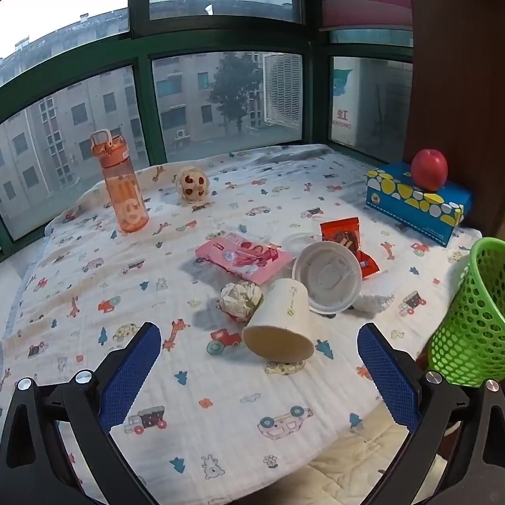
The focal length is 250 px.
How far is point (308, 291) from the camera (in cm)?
33.5
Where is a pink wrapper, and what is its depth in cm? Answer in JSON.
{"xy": [244, 258], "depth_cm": 35.8}
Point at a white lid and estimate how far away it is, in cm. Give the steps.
Location: (327, 278)
Edge pixels: (311, 244), (347, 308)
Size in the image = sqrt((347 - 311)^2 + (308 - 244)^2) = 73 px
True size ≈ 9.5 cm
Distance = focal length * true size / size in the image = 250 * 9.5 / 73 = 32.5 cm
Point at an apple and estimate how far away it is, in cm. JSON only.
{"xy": [429, 169], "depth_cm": 36.0}
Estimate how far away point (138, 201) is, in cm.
47.5
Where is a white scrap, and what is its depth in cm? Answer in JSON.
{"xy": [375, 303], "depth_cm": 28.4}
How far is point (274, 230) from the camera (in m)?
0.464
